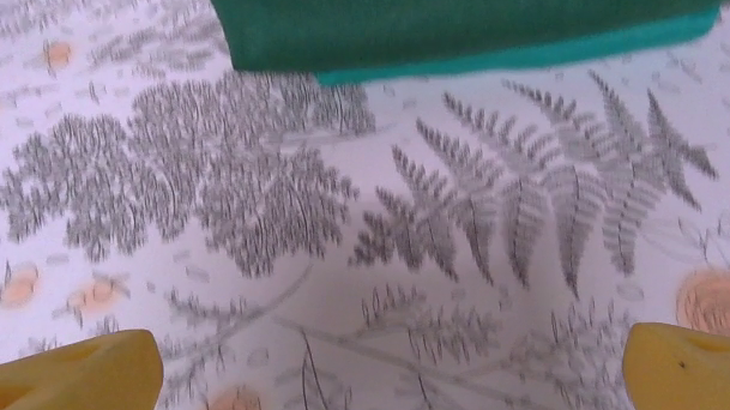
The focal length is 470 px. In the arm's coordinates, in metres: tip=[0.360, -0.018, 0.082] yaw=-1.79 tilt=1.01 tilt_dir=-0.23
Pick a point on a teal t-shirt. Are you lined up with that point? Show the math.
Teal t-shirt: pixel (523, 55)
Going straight down, the gripper lands at: (390, 395)
Offset right in the image ≈ 0.062 m
Offset up in the image ≈ 0.139 m
Image right, in the arm's axes = (cos(yaw), sin(yaw)) = (cos(-1.79), sin(-1.79)) = (-0.217, -0.976)
Image up, in the arm's axes = (-sin(yaw), cos(yaw)) = (0.976, -0.217)
Move = offset right × image right + offset up × image up = 0.062 × (-0.217, -0.976) + 0.139 × (0.976, -0.217) = (0.122, -0.091) m
Goal = tip + move = (0.360, -0.018) + (0.122, -0.091) = (0.482, -0.109) m
Length of the move = √(0.122² + (-0.091)²) = 0.152 m
Lined up (within 0.02 m)? 0.152 ≥ 0.02, so no
